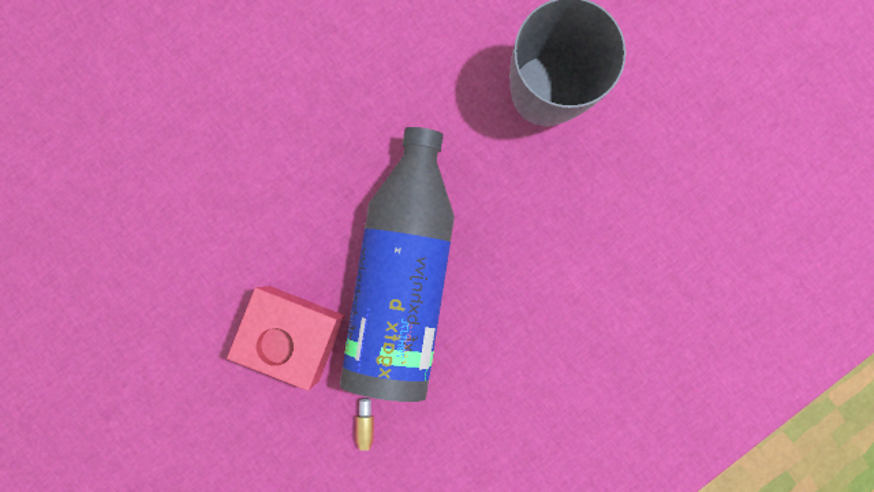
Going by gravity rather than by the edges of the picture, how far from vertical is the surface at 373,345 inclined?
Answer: 71°
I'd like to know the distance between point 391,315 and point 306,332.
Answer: 67 millimetres
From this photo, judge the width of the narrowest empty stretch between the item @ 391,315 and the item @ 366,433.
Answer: 12 millimetres
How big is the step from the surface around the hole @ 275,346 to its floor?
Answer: 16 millimetres
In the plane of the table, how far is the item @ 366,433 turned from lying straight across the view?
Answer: 90°
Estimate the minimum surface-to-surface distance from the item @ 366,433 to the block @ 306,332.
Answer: 35 millimetres
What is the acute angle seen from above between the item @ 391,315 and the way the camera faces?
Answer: 9°
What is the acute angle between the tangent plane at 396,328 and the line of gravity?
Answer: 83°
